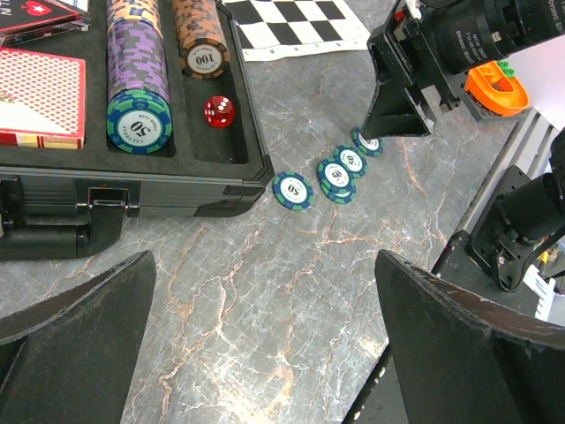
What's the z-distance of the red die at (219, 111) from the camera?
[A] 48.1 centimeters [B] 16.9 centimeters [C] 81.3 centimeters [D] 28.5 centimeters
[D]
depth of pixel (399, 128)
[A] 79.0 centimeters [B] 36.5 centimeters [C] 16.9 centimeters
[B]
Next: pixel (534, 239) or pixel (4, 195), which is closer to the camera?
[A] pixel (534, 239) [B] pixel (4, 195)
[B]
Is pixel (204, 254) nearer to the camera than pixel (1, 59), or the other way round?
[A] pixel (1, 59) [B] pixel (204, 254)
[A]
Which has more distance from the camera: pixel (120, 52) or pixel (229, 228)?
[A] pixel (229, 228) [B] pixel (120, 52)
[A]
Give me the direct distance from pixel (229, 228) to the red die at (219, 111).
[A] 17.7 centimeters [B] 9.1 centimeters [C] 34.6 centimeters
[B]
